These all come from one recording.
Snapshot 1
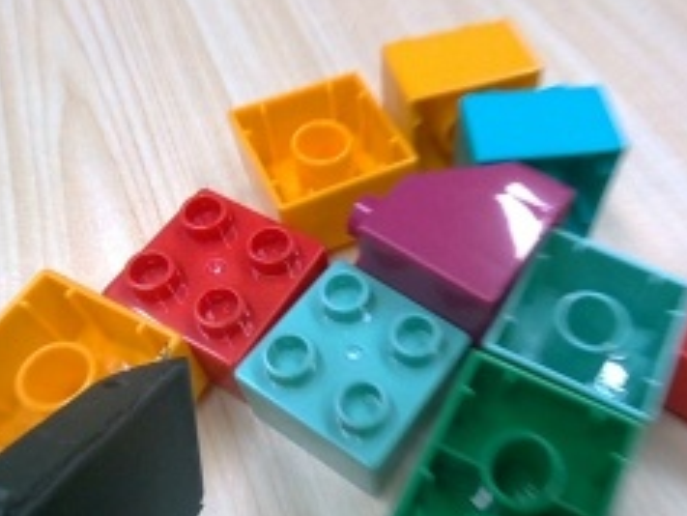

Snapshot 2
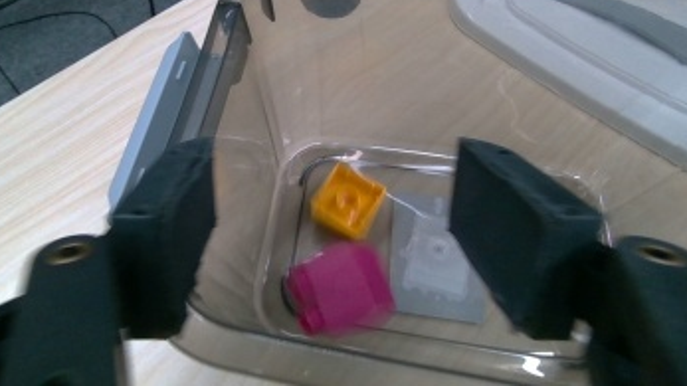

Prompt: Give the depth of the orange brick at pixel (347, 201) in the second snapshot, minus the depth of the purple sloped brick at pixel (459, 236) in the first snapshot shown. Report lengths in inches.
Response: 5

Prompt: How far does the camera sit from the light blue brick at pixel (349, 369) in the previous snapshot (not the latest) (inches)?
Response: 5

